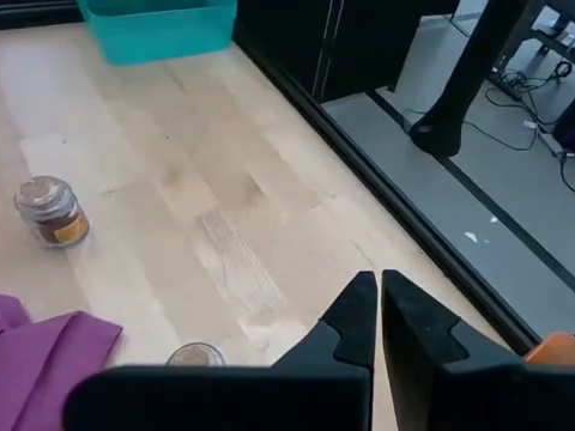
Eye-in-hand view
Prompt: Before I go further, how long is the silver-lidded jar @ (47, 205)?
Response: 6.1 cm

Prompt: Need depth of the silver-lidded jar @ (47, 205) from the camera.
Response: 30.0 cm

